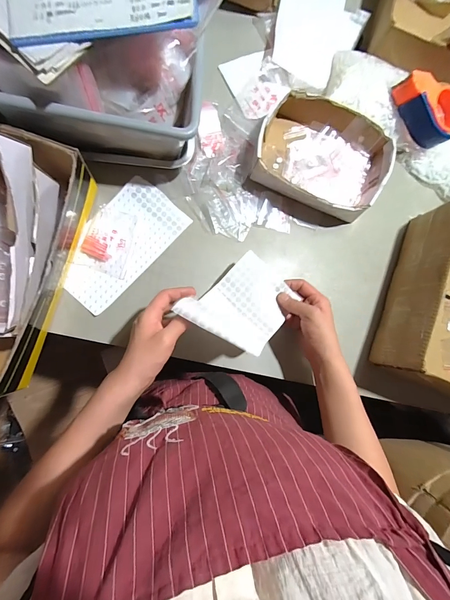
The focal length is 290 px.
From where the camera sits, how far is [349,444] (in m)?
0.41

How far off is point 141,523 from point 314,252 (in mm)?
491

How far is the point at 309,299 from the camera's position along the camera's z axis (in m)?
0.47

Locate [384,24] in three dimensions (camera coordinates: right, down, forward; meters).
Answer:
(0.297, -0.514, 0.545)

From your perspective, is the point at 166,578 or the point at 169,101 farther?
the point at 169,101

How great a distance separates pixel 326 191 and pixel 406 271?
20.9 cm

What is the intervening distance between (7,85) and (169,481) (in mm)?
511

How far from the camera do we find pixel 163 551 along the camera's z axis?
17.7 cm

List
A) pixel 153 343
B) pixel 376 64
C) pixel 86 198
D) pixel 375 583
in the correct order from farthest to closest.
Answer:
pixel 376 64 > pixel 86 198 > pixel 153 343 > pixel 375 583

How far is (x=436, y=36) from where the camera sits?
52.9 cm

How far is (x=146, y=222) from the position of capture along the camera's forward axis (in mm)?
510

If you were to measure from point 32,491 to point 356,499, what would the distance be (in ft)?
1.08

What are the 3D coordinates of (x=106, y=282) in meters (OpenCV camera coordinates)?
(-0.200, -0.030, 0.494)

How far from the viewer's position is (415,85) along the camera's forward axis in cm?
51.9

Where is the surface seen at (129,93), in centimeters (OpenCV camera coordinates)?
(-13.0, -28.2, 40.0)

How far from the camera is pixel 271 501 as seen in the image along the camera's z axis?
7.56 inches

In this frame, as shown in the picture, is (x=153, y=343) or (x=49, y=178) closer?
(x=153, y=343)

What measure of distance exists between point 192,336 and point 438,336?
47.1cm

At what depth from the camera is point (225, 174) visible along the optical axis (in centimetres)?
53.8

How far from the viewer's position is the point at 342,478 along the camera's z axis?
0.22 m

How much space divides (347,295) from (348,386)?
19.5 centimetres

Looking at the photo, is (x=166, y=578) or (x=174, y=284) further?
(x=174, y=284)

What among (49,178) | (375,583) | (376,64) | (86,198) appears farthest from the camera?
(376,64)
